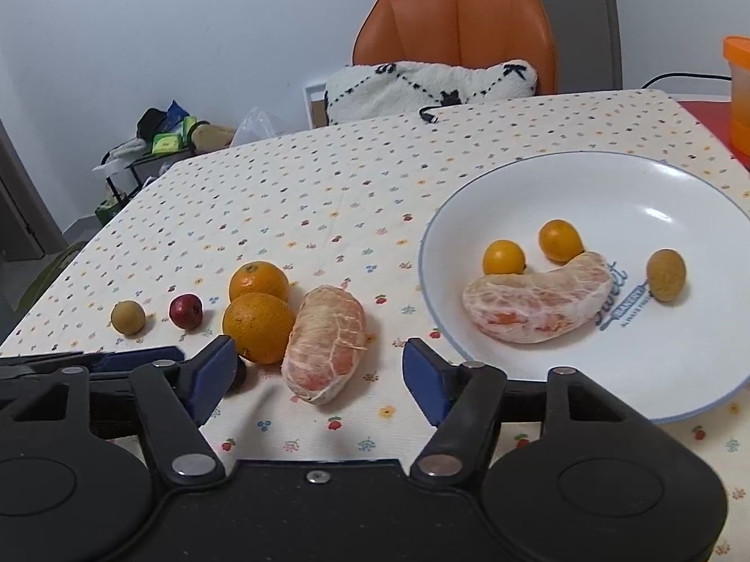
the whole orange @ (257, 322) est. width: 0.038 meters
